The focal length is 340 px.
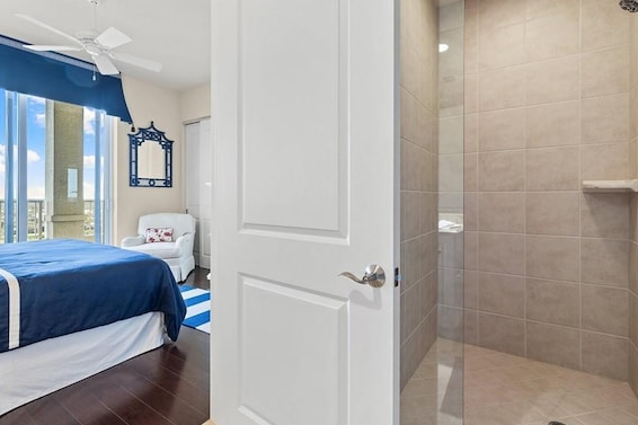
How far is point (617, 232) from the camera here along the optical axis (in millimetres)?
1935

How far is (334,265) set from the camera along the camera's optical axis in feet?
3.51

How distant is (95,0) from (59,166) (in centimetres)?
232

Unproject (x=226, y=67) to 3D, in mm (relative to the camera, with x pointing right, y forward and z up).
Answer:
(-385, 1428, 605)

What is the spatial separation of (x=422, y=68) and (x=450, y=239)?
0.63 m

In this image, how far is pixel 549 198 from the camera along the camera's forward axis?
214cm

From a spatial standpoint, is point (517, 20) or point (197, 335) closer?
point (517, 20)

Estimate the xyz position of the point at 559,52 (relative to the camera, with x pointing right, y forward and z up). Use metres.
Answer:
(1.53, 2.09, 1.01)

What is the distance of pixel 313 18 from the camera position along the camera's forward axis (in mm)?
1107

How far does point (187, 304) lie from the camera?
3460mm

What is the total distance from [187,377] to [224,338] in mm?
919

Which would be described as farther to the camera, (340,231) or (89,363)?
(89,363)

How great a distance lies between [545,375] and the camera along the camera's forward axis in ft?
6.56

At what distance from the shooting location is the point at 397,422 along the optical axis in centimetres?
97

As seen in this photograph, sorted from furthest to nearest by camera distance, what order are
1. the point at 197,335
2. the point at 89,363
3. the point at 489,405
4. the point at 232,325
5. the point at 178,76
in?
the point at 178,76, the point at 197,335, the point at 89,363, the point at 489,405, the point at 232,325

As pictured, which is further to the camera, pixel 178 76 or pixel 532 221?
pixel 178 76

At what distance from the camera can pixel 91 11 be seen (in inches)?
128

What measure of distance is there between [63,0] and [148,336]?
299 centimetres

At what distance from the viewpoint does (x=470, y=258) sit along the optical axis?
2466 mm

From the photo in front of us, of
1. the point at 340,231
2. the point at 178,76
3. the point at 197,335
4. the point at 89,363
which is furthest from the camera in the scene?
the point at 178,76

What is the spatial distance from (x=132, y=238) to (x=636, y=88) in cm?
511

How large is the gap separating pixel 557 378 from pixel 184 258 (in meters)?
4.09

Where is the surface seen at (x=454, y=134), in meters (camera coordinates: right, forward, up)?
(0.50, 1.22, 0.28)
